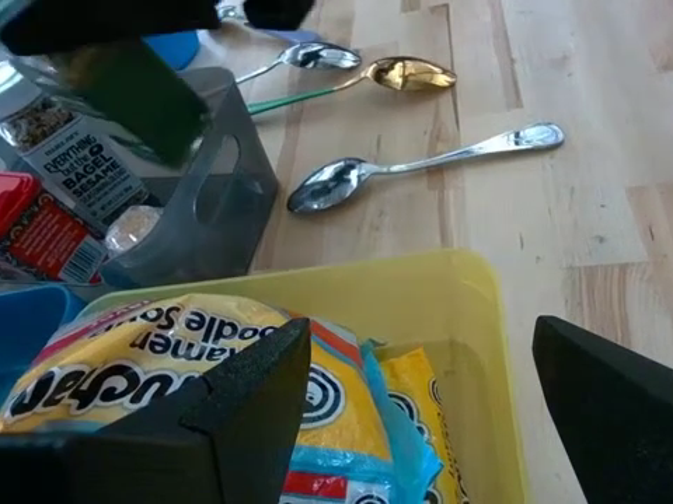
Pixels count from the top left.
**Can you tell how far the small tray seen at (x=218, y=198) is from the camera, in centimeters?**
About 25.9 centimeters from the camera.

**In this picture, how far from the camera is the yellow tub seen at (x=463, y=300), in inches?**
Roughly 7.4 inches.

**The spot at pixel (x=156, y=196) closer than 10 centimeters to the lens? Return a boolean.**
False

